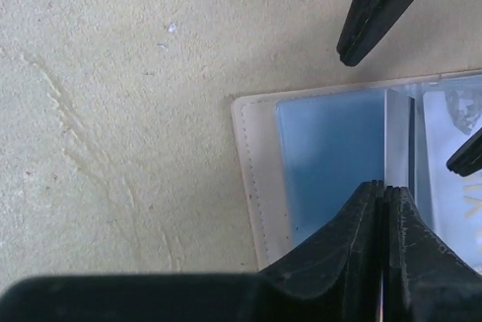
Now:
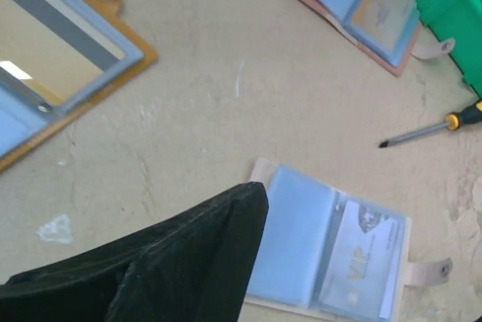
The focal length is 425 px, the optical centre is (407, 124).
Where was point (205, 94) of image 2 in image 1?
out of view
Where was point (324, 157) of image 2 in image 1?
hidden
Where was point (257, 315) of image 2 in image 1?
hidden
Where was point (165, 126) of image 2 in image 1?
out of view
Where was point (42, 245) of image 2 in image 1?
out of view
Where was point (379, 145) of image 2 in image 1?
out of view
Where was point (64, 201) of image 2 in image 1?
out of view
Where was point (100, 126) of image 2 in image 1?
out of view
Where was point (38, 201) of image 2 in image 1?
out of view
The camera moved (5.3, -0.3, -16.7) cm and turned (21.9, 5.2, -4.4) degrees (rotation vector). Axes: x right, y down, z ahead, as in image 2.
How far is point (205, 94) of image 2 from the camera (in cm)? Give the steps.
In image 1: out of view, so can't triangulate
Estimated depth ≈ 33.3 cm
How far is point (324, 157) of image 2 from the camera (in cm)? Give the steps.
In image 1: hidden, so can't triangulate
Estimated depth ≈ 37.9 cm
